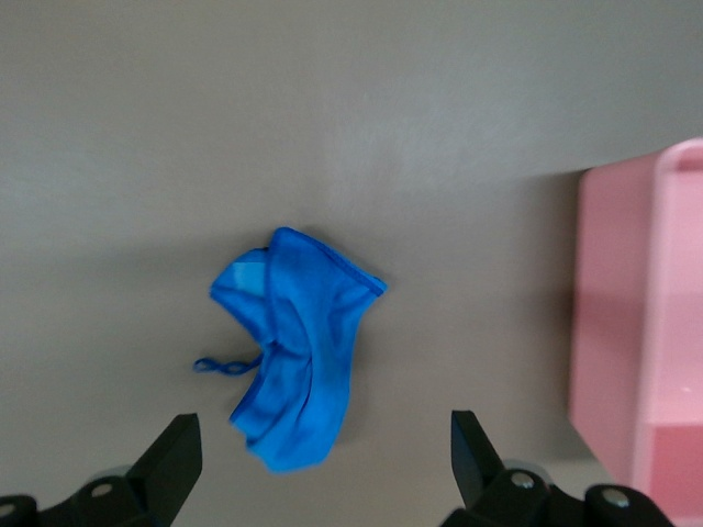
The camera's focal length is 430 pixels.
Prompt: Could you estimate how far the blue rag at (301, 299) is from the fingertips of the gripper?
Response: 0.143 m

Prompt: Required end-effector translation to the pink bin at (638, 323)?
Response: right by 0.185 m / up by 0.014 m / forward by 0.093 m

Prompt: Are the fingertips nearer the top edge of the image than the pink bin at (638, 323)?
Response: no

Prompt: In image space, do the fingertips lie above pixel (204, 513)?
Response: yes

